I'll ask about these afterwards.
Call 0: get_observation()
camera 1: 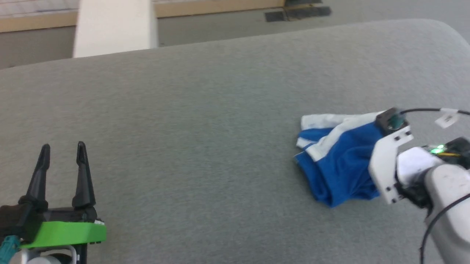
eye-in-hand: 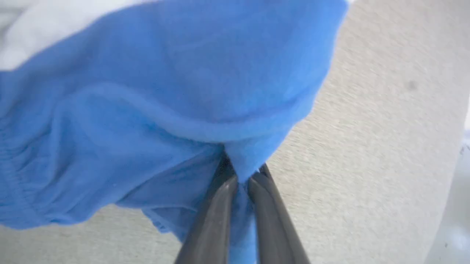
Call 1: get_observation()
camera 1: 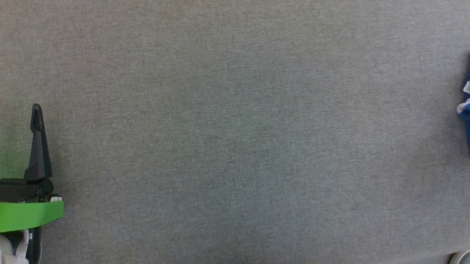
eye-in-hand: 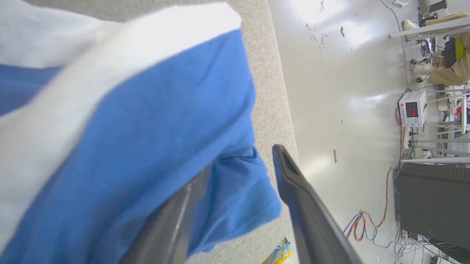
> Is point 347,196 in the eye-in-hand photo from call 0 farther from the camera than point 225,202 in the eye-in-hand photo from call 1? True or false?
true
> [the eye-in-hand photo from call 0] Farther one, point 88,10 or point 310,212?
point 310,212
